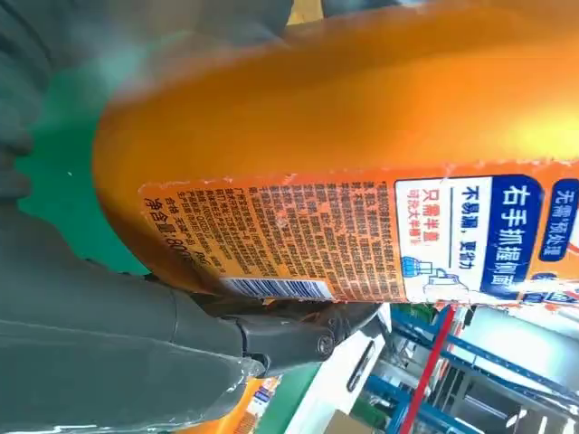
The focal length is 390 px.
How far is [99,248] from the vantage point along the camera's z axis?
303 millimetres

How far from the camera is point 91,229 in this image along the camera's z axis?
0.29 metres

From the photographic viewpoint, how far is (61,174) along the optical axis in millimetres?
261

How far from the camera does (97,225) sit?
29.6 centimetres

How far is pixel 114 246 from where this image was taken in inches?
12.36

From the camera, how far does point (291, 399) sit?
29.20 inches
